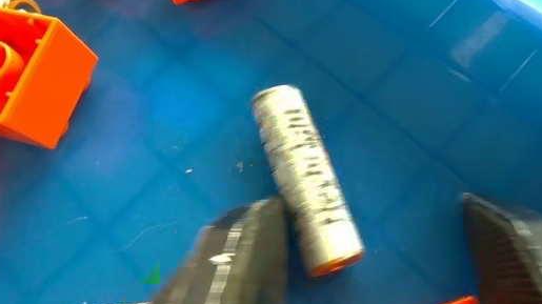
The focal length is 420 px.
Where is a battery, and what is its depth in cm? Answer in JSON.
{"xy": [307, 182], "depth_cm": 9.7}
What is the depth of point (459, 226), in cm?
9.9
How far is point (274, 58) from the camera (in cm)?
11.9
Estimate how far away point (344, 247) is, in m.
0.09
